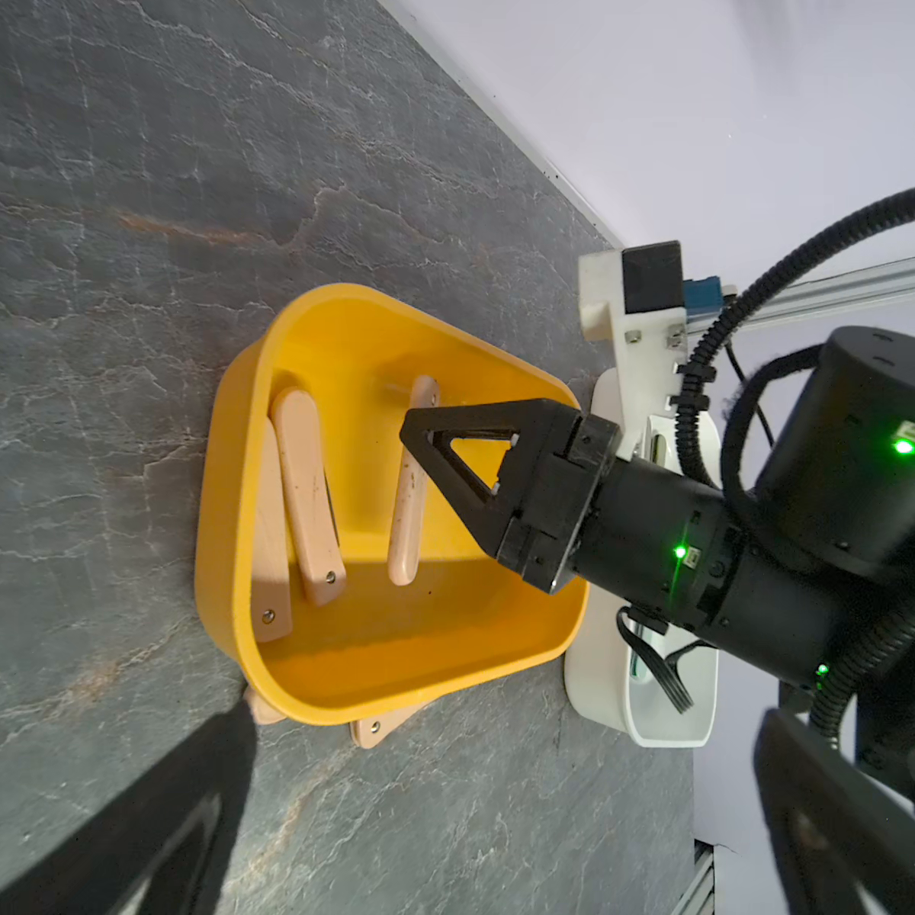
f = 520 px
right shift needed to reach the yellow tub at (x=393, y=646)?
no
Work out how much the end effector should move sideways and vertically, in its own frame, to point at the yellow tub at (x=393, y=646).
In gripper coordinates, pointing the fingers straight at the yellow tub at (x=393, y=646) calls for a shift of 5.0cm left and 12.1cm down.
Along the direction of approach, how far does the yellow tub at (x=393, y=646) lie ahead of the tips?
Along the tool axis, the yellow tub at (x=393, y=646) sits beyond the tool tip by 13.7cm.
